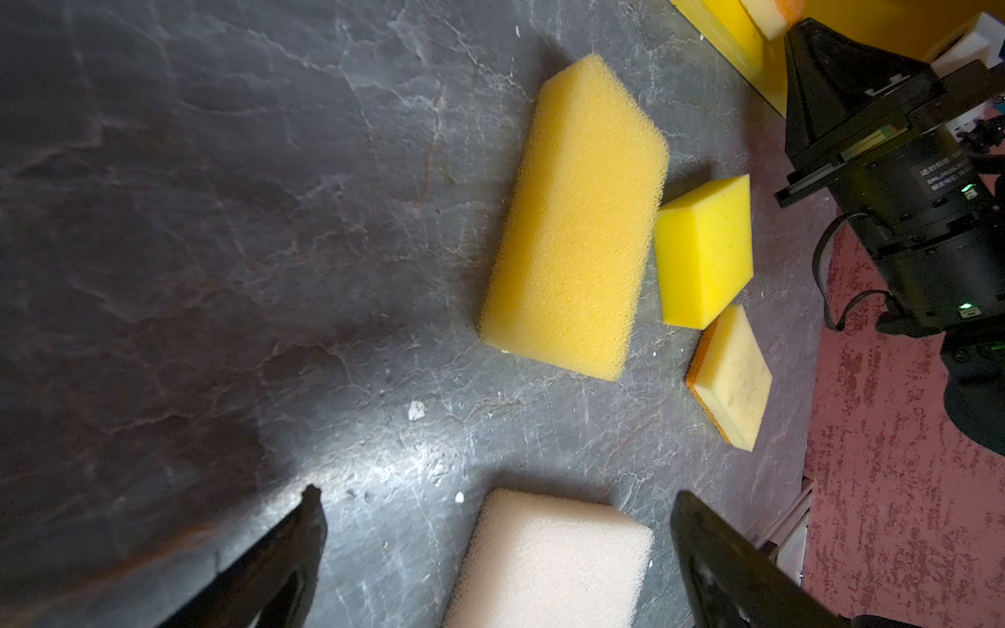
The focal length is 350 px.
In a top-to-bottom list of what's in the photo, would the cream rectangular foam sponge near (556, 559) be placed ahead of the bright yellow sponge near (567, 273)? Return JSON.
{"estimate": "no"}
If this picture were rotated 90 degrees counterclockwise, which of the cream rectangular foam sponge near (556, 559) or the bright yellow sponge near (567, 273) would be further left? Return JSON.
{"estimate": "the bright yellow sponge"}
